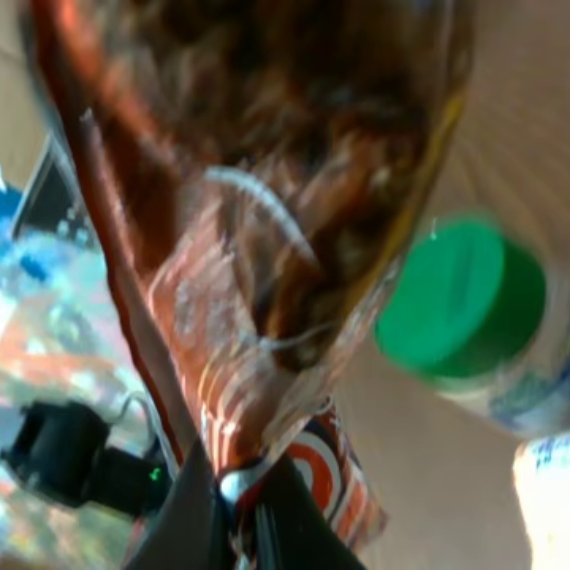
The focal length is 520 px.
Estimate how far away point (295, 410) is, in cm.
7.4
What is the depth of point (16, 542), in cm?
140.2
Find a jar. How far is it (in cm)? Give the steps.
Position in the image: (521, 347)
Endpoints: (467, 409), (559, 271)
Apparent span = √((559 - 467)² + (409 - 271)²) = 166 px
Actual span ≈ 6.3 cm
Distance = focal length · actual span / apparent span = 520 · 6.3 / 166 = 19.7 cm
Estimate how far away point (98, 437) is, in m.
0.498
